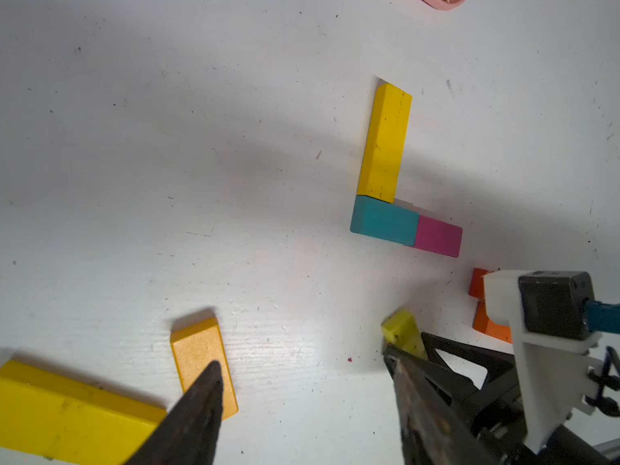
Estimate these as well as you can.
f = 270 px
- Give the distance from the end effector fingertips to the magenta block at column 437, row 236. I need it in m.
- That's about 0.201 m.
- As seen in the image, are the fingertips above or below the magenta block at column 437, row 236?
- In the image, the fingertips are below the magenta block at column 437, row 236.
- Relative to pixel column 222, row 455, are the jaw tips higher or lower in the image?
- The jaw tips are higher in the image.
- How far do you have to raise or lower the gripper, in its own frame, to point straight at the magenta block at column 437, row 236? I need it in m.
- The gripper should go 0.040 m down.
